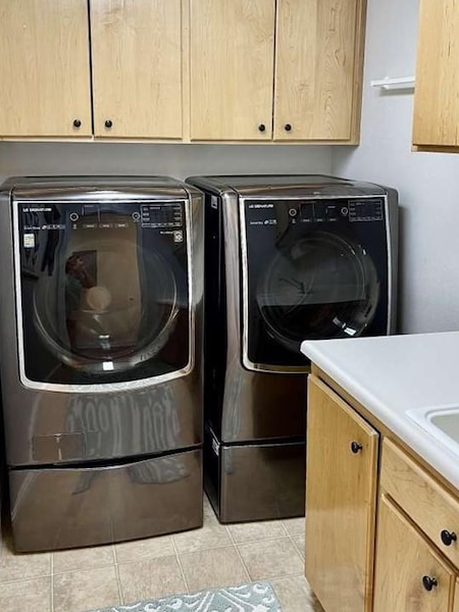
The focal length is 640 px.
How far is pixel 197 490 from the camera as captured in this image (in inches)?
104

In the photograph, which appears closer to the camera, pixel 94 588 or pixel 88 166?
pixel 94 588

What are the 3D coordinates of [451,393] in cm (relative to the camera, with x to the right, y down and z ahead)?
(57, 22, 169)

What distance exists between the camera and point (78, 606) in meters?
2.27

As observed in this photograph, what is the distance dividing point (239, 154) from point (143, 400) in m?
1.32

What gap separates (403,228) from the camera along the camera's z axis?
2663 mm

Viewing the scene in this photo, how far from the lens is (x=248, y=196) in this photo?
7.84ft

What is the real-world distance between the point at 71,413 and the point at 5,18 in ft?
5.02

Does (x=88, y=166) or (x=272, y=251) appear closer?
(x=272, y=251)

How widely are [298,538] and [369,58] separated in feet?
6.74

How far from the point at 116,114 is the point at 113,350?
3.22ft

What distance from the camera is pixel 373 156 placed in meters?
2.85

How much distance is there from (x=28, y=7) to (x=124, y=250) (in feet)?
3.40

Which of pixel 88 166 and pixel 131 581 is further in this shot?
pixel 88 166

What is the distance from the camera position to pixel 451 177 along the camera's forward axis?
2.33 meters

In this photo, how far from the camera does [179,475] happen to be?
8.53 ft

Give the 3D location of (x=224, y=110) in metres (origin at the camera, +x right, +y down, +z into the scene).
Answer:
(-0.02, -0.85, 2.74)

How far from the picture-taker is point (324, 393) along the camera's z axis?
193 cm

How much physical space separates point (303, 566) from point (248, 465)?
1.38 ft

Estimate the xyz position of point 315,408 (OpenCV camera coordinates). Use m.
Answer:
(0.26, 0.31, 2.01)

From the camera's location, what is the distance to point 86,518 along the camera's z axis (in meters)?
2.54
